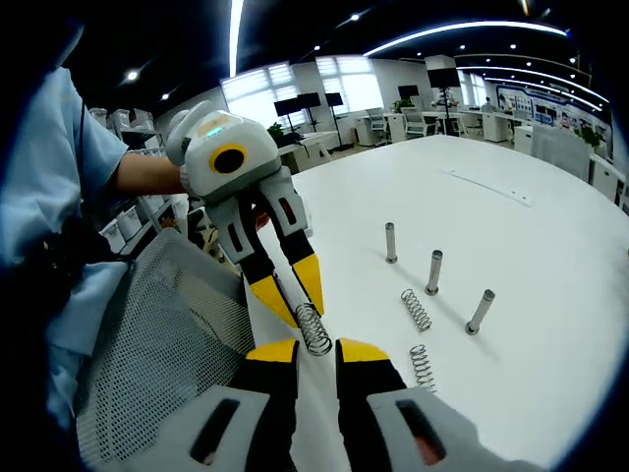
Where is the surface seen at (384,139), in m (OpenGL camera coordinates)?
(1.417, 2.228, -3.885)

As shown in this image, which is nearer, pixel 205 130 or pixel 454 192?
pixel 205 130

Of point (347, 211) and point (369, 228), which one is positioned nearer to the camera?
point (369, 228)

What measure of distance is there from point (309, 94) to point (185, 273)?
15.147 ft

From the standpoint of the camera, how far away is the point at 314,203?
0.524 metres

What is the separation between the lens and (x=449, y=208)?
1.141 feet

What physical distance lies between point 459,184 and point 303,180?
0.511 metres

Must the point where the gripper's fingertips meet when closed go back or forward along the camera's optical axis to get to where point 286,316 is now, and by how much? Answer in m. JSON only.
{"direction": "forward", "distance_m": 0.028}

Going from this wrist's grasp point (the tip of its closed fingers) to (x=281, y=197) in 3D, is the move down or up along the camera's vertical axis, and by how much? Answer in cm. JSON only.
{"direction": "up", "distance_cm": 10.1}

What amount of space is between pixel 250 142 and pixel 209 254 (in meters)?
2.247

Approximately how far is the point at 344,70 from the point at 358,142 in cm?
193.9

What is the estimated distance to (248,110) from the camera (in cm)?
362.6

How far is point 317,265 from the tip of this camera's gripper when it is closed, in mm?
56

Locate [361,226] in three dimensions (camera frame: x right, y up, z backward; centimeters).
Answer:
(7.9, 3.1, -37.9)

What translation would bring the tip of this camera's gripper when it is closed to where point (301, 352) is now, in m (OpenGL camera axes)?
(-0.023, -0.058, -0.080)

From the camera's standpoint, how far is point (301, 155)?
2.723 m

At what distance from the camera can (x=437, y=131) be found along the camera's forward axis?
2.837 meters

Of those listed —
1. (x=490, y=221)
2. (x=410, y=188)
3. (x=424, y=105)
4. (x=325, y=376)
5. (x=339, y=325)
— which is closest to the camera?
(x=325, y=376)

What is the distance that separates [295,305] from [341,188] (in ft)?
1.269

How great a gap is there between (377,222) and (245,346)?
12.28 inches

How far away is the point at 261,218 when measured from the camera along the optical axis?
217mm

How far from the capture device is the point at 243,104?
3.538m

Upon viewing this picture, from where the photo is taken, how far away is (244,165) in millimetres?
143

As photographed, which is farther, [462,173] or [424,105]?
[424,105]

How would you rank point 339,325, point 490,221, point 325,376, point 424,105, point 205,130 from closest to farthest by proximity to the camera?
point 205,130 → point 325,376 → point 339,325 → point 490,221 → point 424,105

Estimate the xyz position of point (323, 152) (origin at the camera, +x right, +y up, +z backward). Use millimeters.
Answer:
(60, 1022, -2194)

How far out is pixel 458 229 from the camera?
29.4 cm
